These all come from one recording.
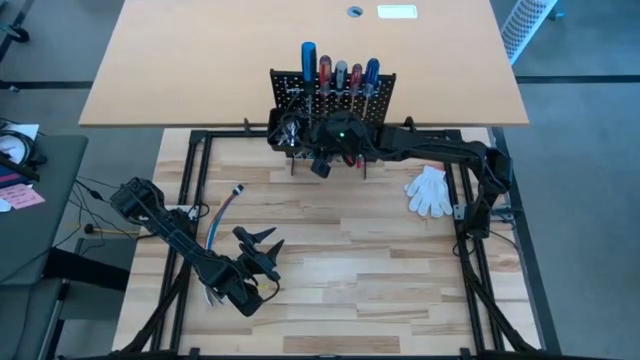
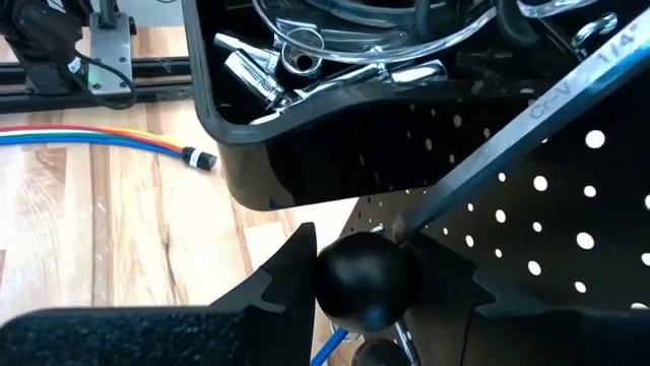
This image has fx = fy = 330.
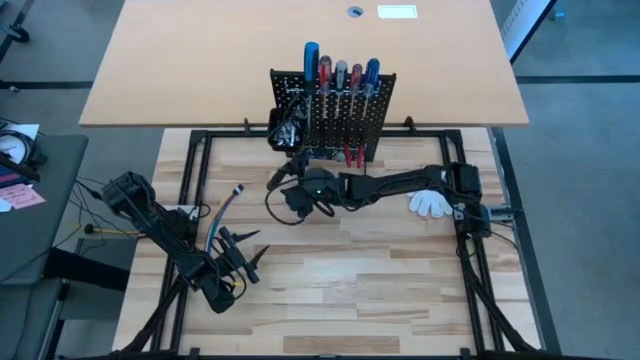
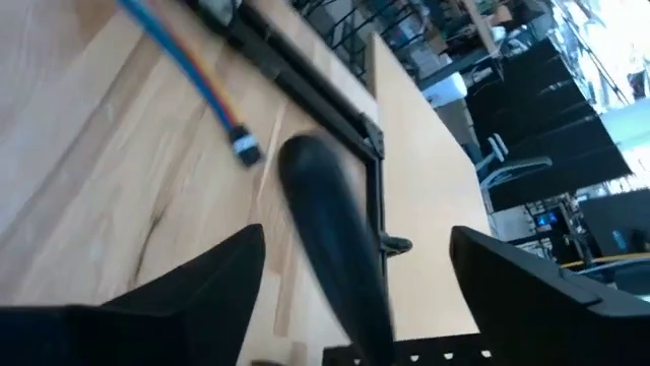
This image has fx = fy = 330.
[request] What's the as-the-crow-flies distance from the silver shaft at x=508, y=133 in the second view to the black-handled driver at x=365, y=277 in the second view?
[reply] 49 mm
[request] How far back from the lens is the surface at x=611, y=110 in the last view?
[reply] 3561 mm
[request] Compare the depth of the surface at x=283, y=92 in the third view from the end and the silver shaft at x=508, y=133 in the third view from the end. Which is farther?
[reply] the surface at x=283, y=92 in the third view from the end
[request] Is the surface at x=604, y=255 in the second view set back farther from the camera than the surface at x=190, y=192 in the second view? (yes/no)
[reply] no
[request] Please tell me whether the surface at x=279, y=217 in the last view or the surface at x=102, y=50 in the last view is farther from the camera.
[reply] the surface at x=279, y=217 in the last view
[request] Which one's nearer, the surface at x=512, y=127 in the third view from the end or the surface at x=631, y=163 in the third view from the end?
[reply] the surface at x=512, y=127 in the third view from the end
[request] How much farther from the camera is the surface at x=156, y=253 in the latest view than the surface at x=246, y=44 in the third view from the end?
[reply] 116 mm
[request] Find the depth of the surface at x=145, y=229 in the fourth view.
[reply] 228 mm
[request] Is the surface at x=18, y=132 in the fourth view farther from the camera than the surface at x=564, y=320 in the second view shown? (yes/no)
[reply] yes
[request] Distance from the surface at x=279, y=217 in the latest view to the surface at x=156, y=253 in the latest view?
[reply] 129 mm
